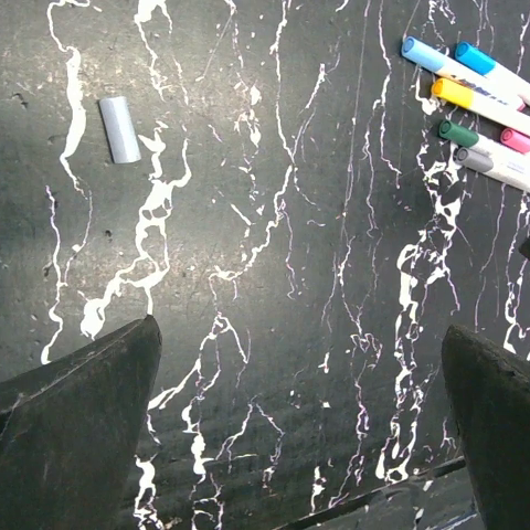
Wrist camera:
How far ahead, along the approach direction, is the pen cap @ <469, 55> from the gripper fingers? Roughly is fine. 0.24 meters
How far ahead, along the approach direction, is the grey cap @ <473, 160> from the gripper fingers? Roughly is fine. 0.21 meters
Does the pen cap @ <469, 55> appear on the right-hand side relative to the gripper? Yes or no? yes
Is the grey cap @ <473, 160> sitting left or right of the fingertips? right
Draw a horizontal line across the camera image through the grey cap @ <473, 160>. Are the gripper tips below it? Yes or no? yes
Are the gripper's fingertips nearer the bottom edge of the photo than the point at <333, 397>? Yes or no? no
